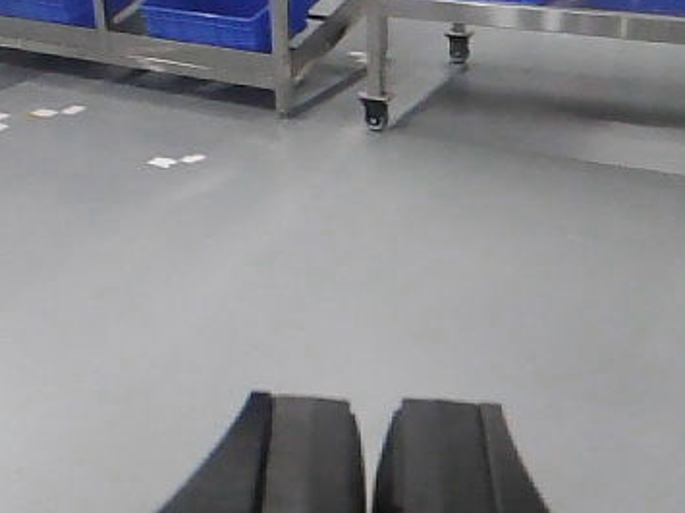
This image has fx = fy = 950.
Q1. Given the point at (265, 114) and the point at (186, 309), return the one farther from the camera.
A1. The point at (265, 114) lies farther out.

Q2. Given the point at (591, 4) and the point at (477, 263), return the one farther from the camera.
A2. The point at (591, 4) lies farther out.

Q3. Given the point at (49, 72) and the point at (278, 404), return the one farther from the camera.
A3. The point at (49, 72) lies farther out.

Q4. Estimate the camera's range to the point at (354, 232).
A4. 213 centimeters from the camera.

